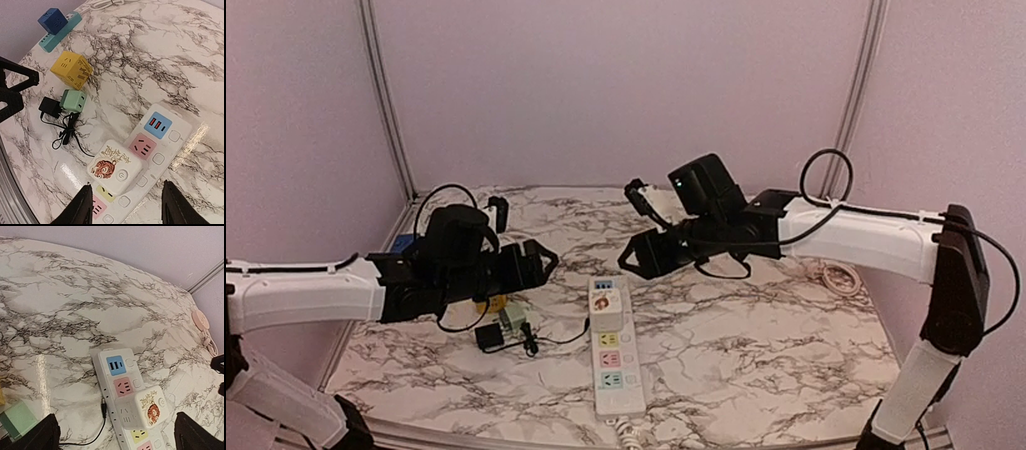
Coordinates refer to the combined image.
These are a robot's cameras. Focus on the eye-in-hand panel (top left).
range to the power strip @ column 176, row 136 from gripper tips (inches): 6.3
